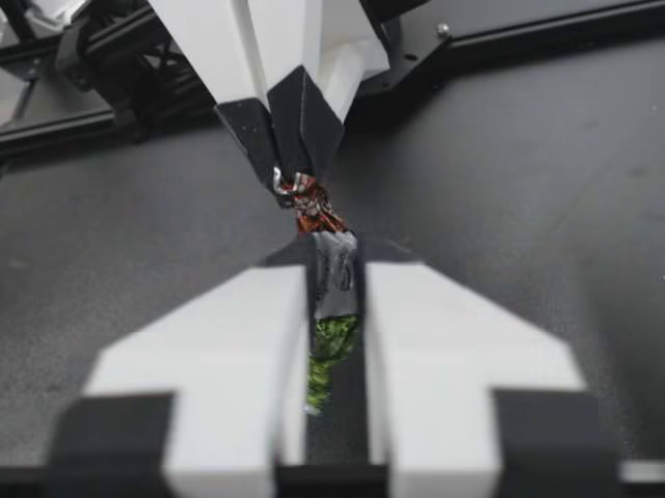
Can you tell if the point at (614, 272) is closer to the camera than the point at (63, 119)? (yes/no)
Yes
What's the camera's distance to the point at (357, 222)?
18.6in
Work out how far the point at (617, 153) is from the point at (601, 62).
4.4in
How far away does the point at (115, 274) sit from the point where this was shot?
19.0in
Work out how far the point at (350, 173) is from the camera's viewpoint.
19.9in
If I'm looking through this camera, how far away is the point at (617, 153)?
18.5in
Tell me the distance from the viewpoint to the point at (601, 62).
21.2in
